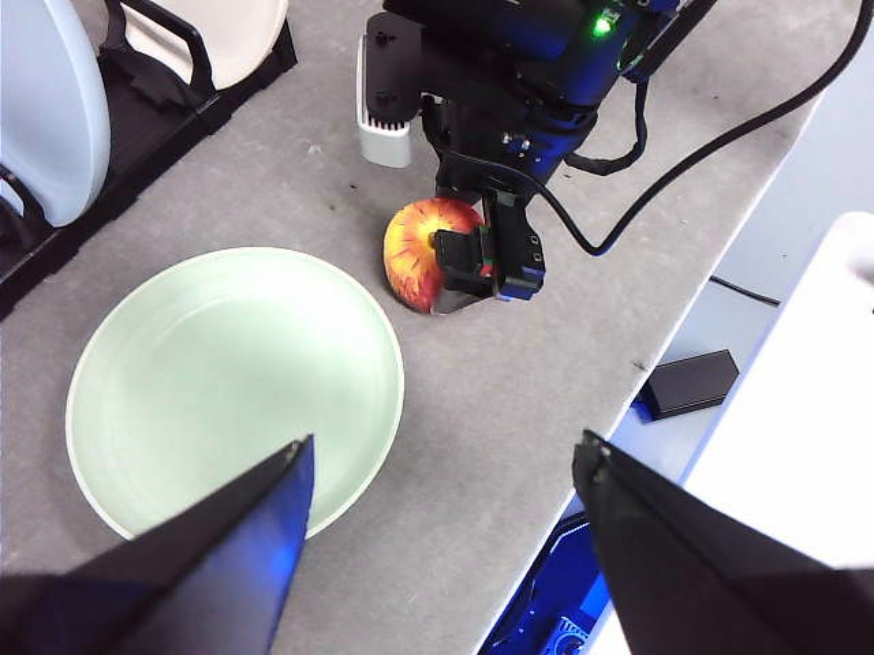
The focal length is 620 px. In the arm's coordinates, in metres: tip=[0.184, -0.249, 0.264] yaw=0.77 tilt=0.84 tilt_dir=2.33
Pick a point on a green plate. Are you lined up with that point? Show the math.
Green plate: at (243, 351)
Spot straight below the gripper: (445, 582)
Error right in the picture ≈ -0.136 m
Error up in the picture ≈ 0.144 m
Picture right, in the arm's axes = (cos(yaw), sin(yaw)) = (cos(0.77), sin(0.77)) = (0.718, 0.696)
Picture up, in the arm's axes = (-sin(yaw), cos(yaw)) = (-0.696, 0.718)
Move = error right * picture right + error up * picture up = -0.136 * (0.718, 0.696) + 0.144 * (-0.696, 0.718) = (-0.198, 0.009) m
New position = tip + move = (0.184, -0.249) + (-0.198, 0.009) = (-0.014, -0.240) m
Length of the move = sqrt((-0.198)^2 + 0.009^2) = 0.198 m
Lined up (within 0.02 m)? 0.198 >= 0.02, so no
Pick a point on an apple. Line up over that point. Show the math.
Apple: at (414, 273)
Spot straight below the gripper: (445, 582)
Error right in the picture ≈ -0.019 m
Error up in the picture ≈ 0.172 m
Picture right, in the arm's axes = (cos(yaw), sin(yaw)) = (cos(0.77), sin(0.77)) = (0.718, 0.696)
Picture up, in the arm's axes = (-sin(yaw), cos(yaw)) = (-0.696, 0.718)
Move = error right * picture right + error up * picture up = -0.019 * (0.718, 0.696) + 0.172 * (-0.696, 0.718) = (-0.133, 0.110) m
New position = tip + move = (0.184, -0.249) + (-0.133, 0.110) = (0.051, -0.139) m
Length of the move = sqrt((-0.133)^2 + 0.110^2) = 0.173 m
Lined up to begin with (within 0.02 m)? 0.173 >= 0.02, so no
